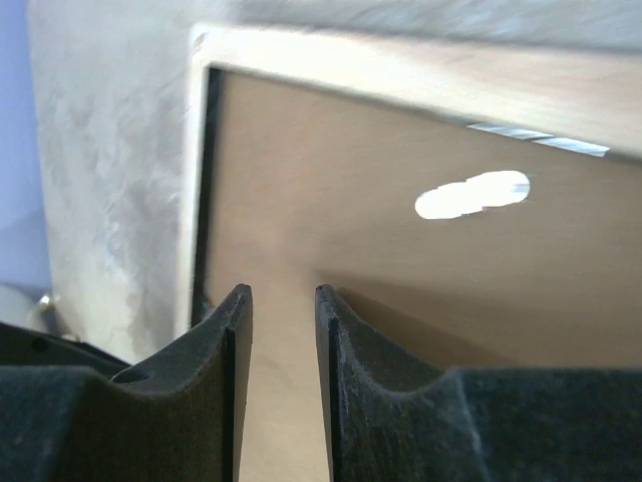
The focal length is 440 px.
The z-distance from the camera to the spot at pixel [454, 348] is 125 millimeters.
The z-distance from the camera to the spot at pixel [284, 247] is 168 millimeters.
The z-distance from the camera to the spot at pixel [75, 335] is 480 millimeters.
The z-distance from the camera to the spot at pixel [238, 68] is 156 millimeters.
